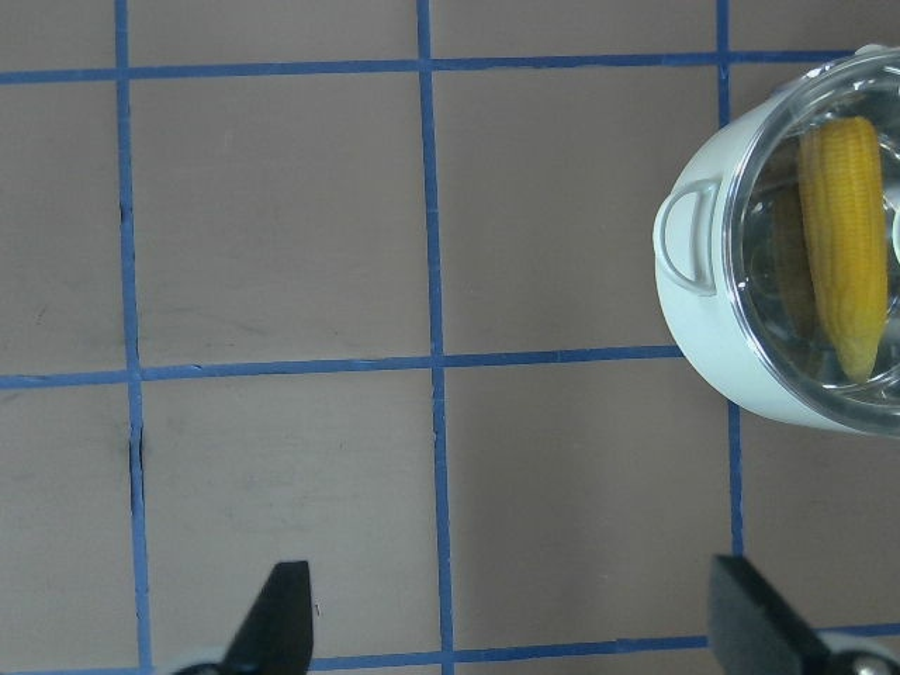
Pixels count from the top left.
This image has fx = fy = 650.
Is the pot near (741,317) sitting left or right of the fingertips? right
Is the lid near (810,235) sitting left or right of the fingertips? right
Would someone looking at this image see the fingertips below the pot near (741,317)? yes
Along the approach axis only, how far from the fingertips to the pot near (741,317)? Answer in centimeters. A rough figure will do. 24cm
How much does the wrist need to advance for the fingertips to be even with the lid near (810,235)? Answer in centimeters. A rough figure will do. 31cm
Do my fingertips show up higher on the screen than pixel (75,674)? yes
